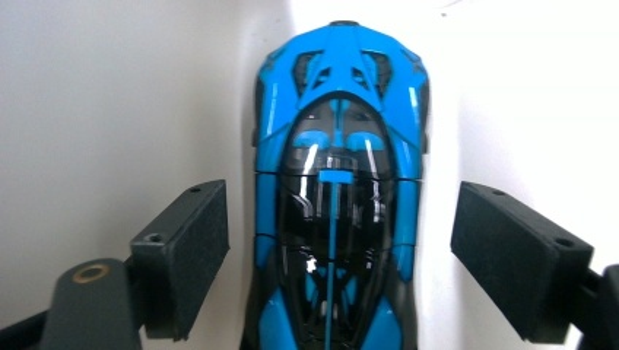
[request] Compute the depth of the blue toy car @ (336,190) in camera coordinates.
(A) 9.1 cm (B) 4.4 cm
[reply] A
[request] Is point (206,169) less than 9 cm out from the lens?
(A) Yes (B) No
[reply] B
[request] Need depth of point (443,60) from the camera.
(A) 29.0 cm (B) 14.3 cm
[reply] B
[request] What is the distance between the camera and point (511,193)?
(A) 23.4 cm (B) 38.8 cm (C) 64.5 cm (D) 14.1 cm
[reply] D
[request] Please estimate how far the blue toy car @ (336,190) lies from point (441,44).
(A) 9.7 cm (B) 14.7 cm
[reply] A
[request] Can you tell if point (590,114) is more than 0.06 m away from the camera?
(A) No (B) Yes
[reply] B
